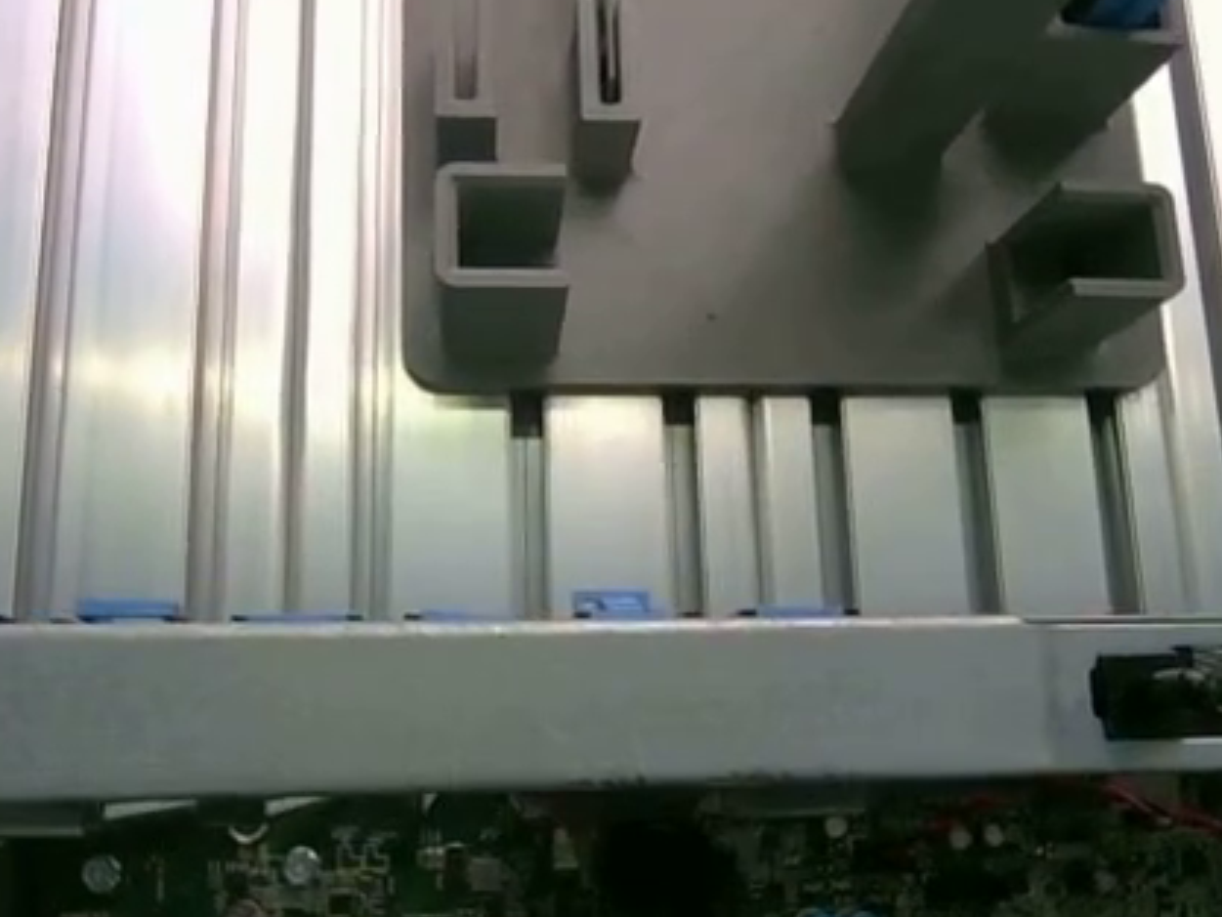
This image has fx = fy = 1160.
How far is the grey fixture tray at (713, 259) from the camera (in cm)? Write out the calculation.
Real span: about 19.6 cm
Opposite edges: (405, 99), (1120, 99)
Span in pixels = 1120 - 405 = 715 px
Distance = focal length * real span / span in pixels = 1160 * 19.6 / 715 = 31.8 cm
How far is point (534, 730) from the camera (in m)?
0.11
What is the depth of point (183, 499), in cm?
28.4
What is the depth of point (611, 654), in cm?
11.6
